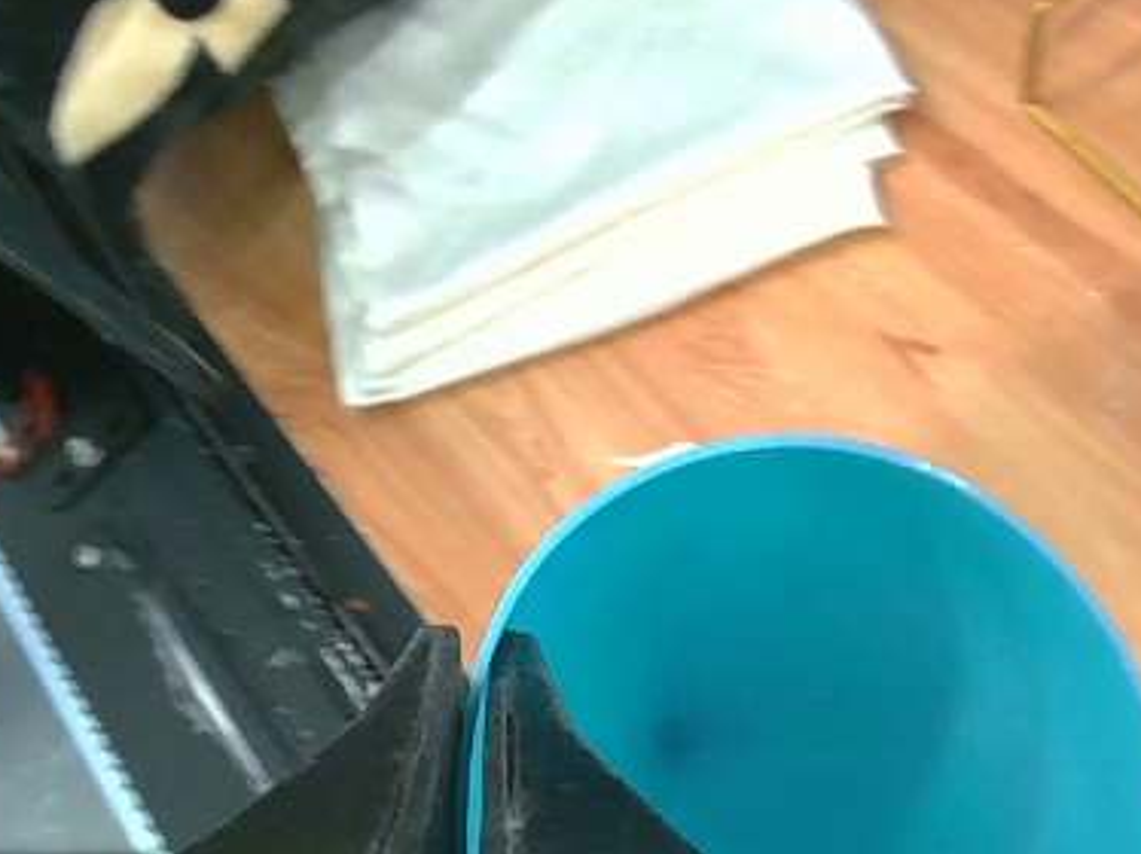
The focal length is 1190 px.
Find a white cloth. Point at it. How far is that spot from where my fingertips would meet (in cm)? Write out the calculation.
Where the fingertips would meet: pixel (479, 664), depth ≈ 14.9 cm
White cloth: pixel (633, 102), depth ≈ 48.0 cm
Ahead = object depth - fingertip depth = 48.0 - 14.9 = 33.1 cm
Right of the fingertips ≈ 4.8 cm
Down from the fingertips ≈ -18.4 cm
Distance = sqrt(ahead^2 + right^2 + down^2) = sqrt(33.1^2 + 4.8^2 + (-18.4)^2) = 38.2 cm
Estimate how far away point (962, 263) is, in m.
0.423
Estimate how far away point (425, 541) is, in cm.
48.2
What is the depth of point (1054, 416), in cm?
39.8
